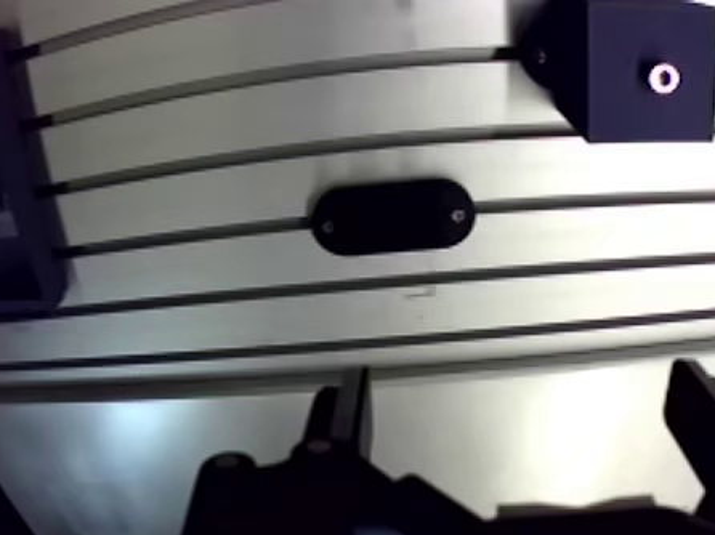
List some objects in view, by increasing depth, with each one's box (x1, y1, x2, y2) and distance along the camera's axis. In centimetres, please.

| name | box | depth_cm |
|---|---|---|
| metal ring | [648, 62, 681, 95] | 27.7 |
| black oval plate | [309, 179, 476, 256] | 38.4 |

